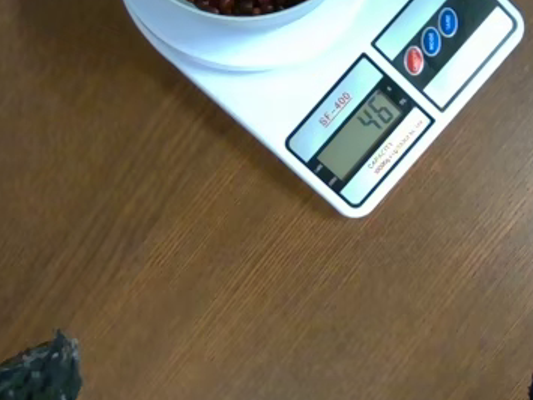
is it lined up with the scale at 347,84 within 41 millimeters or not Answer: Yes
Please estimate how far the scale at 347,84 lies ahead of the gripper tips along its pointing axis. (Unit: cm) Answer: 20.0 centimeters
